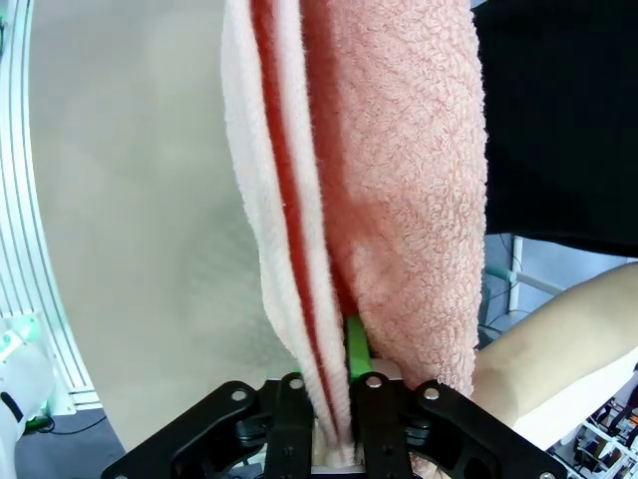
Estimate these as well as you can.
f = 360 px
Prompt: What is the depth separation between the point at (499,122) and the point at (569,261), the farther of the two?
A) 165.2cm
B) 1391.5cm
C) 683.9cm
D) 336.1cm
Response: A

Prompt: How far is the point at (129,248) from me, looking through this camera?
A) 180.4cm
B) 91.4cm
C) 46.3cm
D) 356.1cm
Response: C

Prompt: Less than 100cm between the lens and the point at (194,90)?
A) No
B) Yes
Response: B

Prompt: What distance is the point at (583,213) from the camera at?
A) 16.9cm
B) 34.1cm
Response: B

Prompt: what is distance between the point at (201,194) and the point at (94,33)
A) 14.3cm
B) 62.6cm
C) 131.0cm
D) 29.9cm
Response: D

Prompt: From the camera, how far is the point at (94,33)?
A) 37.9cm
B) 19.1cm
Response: A

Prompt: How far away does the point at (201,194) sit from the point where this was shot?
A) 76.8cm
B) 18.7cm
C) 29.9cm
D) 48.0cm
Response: D

